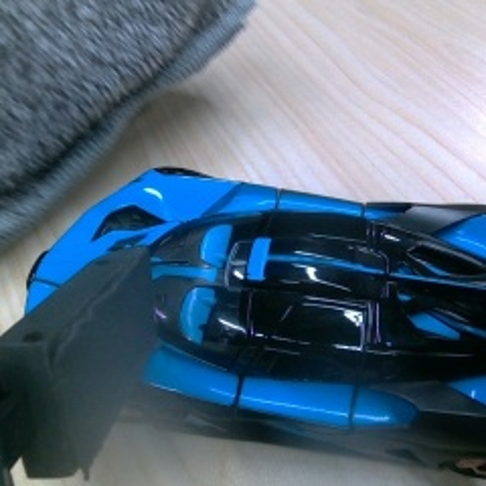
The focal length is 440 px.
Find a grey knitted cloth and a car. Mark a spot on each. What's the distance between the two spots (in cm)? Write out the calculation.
Grey knitted cloth: at (55, 65), depth: about 11.9 cm
Car: at (337, 304), depth: about 9.8 cm
Offset across the image: about 9.7 cm
Depth offset = 11.9 - 9.8 = 2.1 cm
Distance = sqrt(offset across the image^2 + depth offset^2) = sqrt(9.7^2 + 2.1^2) = 9.9 cm
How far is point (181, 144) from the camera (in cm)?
17.2
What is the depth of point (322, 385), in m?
0.094
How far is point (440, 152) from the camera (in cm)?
17.6
